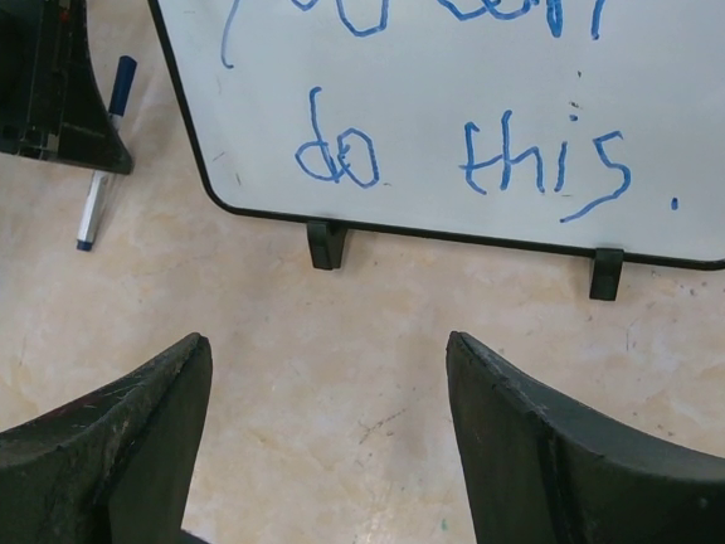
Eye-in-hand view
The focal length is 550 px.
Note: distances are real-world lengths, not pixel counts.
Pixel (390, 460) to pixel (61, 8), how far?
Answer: Roughly 31.1 centimetres.
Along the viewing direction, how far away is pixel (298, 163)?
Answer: 30.3 centimetres from the camera.
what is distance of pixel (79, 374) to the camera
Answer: Maybe 36.0 centimetres.
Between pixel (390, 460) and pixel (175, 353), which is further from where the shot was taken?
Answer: I think pixel (390, 460).
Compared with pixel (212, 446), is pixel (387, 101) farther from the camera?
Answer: no
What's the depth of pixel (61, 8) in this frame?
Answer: Somewhere near 29.3 centimetres.
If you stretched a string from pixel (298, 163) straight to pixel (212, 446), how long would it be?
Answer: Around 17.8 centimetres, point to point.
